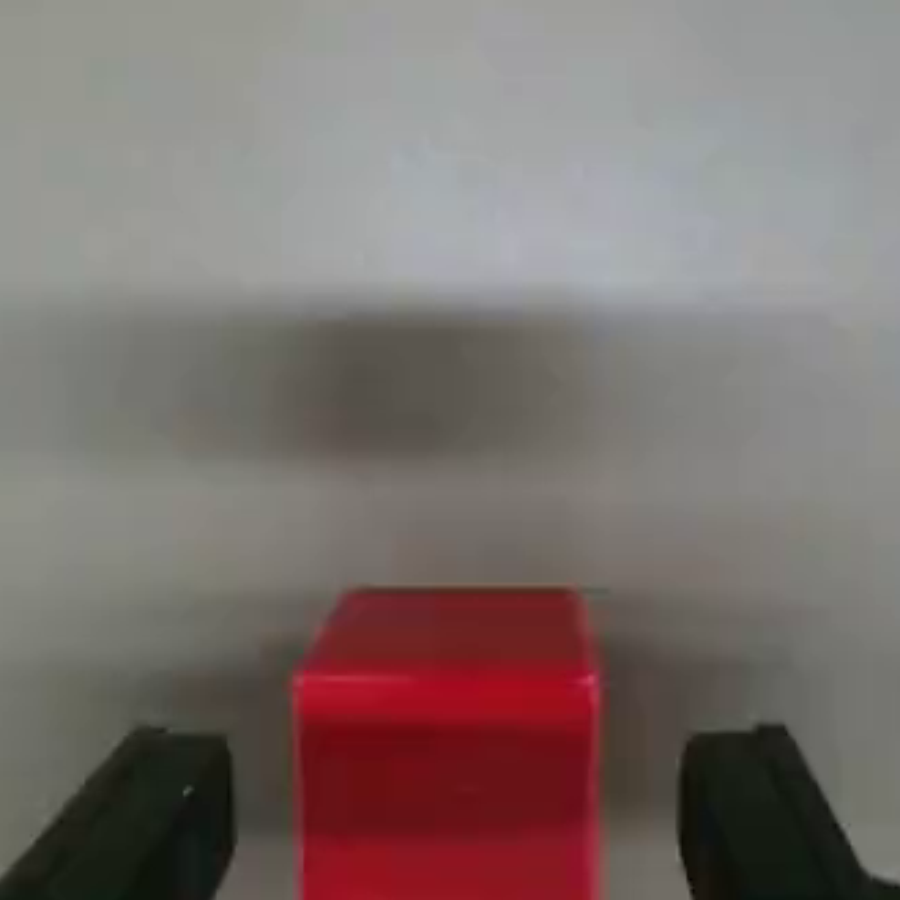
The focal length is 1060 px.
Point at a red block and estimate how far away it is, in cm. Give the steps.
Pixel: (444, 770)
Edge pixels: (294, 771), (597, 771)
Size in the image = 597 - 294 = 303 px
True size: about 4.9 cm
Distance from the camera = focal length * true size / size in the image = 1060 * 4.9 / 303 = 17.1 cm
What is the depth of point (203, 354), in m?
0.210
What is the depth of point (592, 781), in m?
0.171
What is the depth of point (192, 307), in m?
0.208
